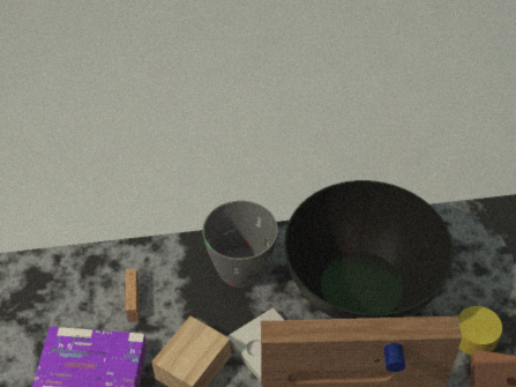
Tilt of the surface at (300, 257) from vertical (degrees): 32
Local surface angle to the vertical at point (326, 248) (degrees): 41
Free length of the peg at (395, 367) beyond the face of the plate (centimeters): 2.0
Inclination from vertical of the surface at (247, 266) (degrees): 8
